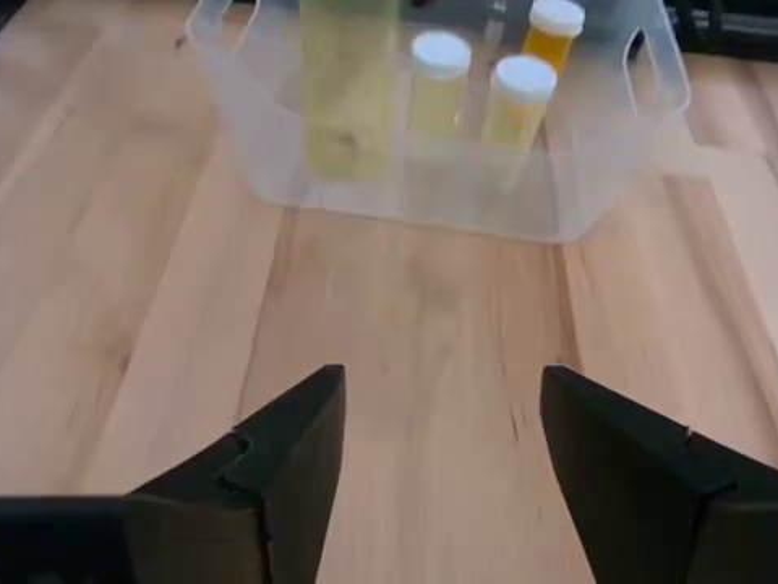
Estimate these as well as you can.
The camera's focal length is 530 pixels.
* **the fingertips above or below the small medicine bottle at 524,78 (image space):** Below
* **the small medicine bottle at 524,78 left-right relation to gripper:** Right
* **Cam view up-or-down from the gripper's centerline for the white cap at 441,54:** Up
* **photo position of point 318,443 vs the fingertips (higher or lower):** Lower
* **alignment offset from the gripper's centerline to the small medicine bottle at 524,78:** Right by 0.042 m; up by 0.064 m
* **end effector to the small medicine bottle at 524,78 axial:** 0.146 m
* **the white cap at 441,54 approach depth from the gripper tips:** 0.156 m
